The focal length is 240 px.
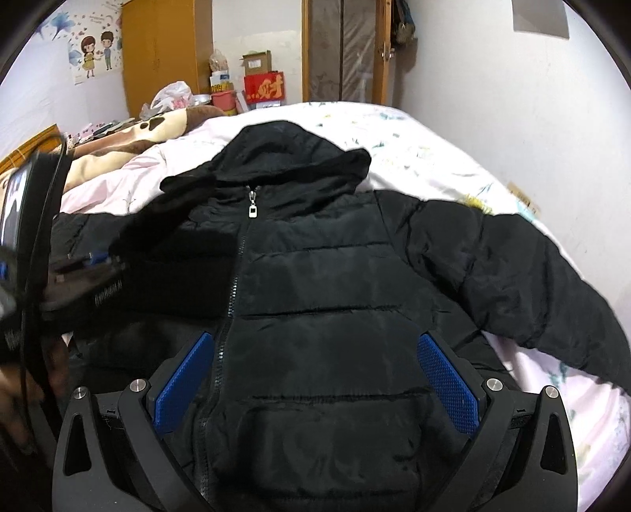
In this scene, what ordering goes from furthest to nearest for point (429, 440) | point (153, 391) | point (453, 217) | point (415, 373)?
point (453, 217), point (415, 373), point (429, 440), point (153, 391)

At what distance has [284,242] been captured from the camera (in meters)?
0.261

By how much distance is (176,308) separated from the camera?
20.6 cm

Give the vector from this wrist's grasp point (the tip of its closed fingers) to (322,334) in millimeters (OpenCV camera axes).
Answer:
(4, 19, 55)

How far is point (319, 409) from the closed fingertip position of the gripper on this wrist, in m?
0.059

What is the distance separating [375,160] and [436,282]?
300 millimetres

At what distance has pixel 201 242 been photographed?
26.5cm

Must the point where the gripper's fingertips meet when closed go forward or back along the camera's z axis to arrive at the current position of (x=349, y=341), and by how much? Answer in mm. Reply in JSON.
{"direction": "forward", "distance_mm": 48}

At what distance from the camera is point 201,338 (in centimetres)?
9.8

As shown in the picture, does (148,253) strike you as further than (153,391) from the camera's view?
Yes

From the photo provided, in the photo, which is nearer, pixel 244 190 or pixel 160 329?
pixel 160 329

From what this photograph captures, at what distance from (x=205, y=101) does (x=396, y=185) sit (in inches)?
75.54

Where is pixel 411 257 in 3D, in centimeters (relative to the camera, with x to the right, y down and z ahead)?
(9.6, -0.6, 22.9)

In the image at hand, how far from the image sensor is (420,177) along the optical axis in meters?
0.352

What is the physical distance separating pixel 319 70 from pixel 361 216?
103.63 inches

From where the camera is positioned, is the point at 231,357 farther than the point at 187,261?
No

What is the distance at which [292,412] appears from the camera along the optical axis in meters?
0.137

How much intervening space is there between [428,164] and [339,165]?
17.5 cm

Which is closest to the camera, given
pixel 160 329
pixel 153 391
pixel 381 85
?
pixel 153 391

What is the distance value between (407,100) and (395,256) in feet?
7.479

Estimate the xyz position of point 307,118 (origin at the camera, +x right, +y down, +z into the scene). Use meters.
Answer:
(-0.026, -0.511, 0.742)

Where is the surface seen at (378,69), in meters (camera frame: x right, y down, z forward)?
(0.581, -1.795, 1.648)

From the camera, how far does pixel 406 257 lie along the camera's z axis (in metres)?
0.233

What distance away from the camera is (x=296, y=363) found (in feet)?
0.549

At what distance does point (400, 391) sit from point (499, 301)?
0.114m

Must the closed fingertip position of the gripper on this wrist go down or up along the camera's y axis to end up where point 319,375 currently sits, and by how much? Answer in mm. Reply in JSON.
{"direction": "down", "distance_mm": 41}

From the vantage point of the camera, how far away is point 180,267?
0.239m
